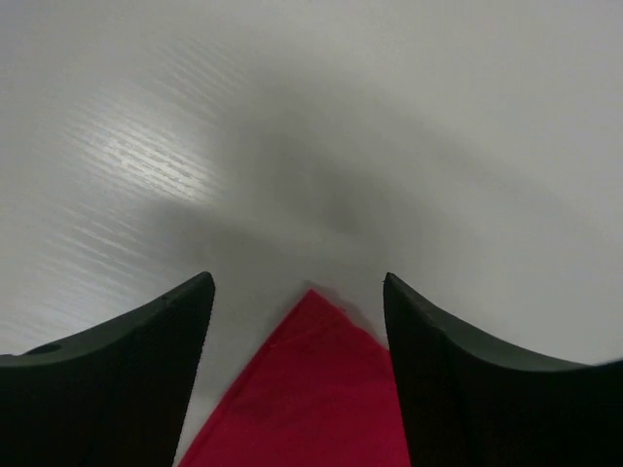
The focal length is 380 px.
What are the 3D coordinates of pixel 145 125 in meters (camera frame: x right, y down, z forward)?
(-0.064, -0.043, 0.147)

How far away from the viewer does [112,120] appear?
14.5cm

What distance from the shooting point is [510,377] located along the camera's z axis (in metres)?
0.053

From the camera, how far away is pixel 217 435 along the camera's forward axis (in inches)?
6.82

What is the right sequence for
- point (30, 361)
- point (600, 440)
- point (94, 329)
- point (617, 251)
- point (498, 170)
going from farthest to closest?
1. point (617, 251)
2. point (498, 170)
3. point (94, 329)
4. point (30, 361)
5. point (600, 440)

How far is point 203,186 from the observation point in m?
0.155

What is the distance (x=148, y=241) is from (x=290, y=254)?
59 millimetres

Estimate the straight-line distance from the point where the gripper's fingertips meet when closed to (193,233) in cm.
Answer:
4.7

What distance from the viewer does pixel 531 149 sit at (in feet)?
0.586

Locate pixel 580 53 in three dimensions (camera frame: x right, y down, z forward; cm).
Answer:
(12.4, -8.5, 17.5)

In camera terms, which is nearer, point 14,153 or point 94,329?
point 94,329

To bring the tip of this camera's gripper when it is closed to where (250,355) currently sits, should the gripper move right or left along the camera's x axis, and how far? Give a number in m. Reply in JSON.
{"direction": "left", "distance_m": 0.021}

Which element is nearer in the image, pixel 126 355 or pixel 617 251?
pixel 126 355

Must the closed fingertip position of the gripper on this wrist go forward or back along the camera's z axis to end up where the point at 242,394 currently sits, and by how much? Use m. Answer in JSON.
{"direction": "forward", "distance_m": 0.023}

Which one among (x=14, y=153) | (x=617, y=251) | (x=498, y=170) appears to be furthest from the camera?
(x=617, y=251)

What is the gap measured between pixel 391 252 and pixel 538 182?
0.080 metres

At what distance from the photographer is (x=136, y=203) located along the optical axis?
0.151 metres

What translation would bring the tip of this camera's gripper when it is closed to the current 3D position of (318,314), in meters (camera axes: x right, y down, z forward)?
(0.009, 0.018, 0.023)

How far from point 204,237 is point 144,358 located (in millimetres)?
76

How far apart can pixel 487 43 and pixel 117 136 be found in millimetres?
160

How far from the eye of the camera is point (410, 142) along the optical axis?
168 millimetres

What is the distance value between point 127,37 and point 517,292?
20.6cm

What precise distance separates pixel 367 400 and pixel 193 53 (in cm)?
17.1

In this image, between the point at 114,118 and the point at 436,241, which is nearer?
the point at 114,118

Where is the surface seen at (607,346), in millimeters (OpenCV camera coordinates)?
(163, 60, 208)

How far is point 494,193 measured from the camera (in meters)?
0.179

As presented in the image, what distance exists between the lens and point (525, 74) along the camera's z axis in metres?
0.172
